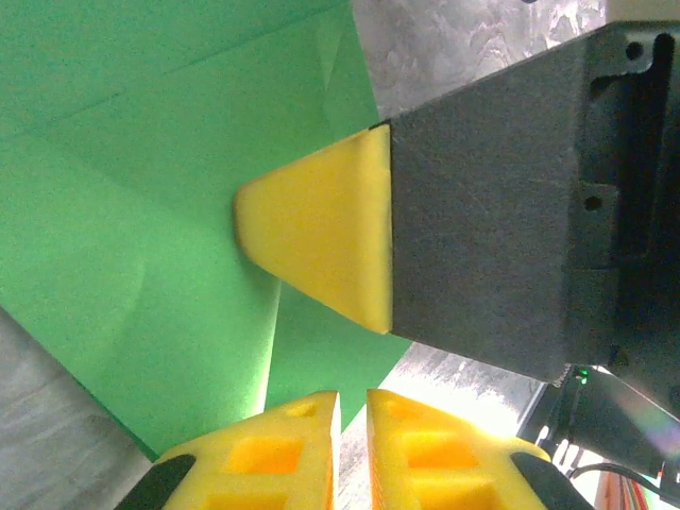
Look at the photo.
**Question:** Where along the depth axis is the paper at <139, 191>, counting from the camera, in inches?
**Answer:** 3.0 in

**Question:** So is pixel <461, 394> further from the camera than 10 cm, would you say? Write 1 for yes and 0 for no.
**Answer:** 1

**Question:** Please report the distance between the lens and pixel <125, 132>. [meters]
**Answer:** 0.074 m

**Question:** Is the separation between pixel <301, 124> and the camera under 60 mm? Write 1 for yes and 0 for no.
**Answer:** 0

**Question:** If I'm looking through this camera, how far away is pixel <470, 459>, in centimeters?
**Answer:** 6.5 cm

